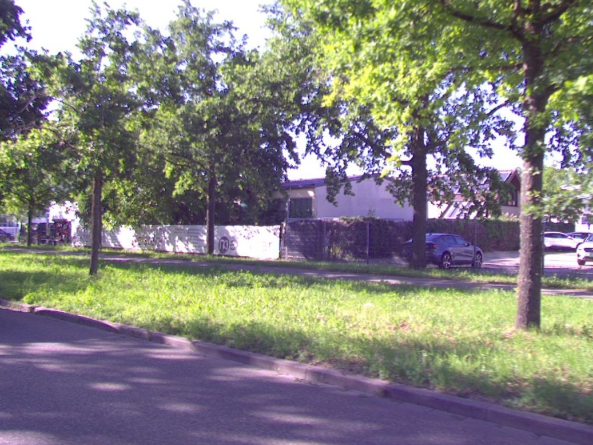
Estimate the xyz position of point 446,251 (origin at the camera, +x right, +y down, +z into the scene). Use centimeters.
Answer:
(573, 108, 2159)

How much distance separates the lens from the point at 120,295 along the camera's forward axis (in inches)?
444

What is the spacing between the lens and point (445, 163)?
1961cm

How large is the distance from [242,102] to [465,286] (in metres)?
9.24

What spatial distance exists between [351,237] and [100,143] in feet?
57.6

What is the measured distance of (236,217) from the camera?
128 ft

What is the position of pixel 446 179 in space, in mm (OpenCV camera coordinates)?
(5308, -1475, 19962)

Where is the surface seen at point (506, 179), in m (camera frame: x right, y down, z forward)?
(7.17, -1.41, 19.23)

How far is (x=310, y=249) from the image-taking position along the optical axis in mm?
29945

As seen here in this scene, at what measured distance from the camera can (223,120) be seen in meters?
18.8

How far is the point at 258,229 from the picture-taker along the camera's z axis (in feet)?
96.5

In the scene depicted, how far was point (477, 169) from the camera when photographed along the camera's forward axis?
19.0m

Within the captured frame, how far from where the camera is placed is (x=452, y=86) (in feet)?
28.3

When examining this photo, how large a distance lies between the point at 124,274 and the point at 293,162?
492 inches

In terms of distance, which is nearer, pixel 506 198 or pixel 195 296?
pixel 195 296

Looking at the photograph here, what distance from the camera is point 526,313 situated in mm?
8662

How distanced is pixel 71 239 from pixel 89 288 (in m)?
36.9

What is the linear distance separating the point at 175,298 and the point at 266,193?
64.1 ft

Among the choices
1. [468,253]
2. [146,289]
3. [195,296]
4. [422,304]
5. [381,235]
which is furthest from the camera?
[381,235]

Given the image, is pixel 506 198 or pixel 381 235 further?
pixel 381 235

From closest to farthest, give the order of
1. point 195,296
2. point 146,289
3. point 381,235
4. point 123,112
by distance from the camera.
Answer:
point 195,296, point 146,289, point 123,112, point 381,235

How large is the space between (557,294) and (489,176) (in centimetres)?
883

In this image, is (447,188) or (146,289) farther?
(447,188)
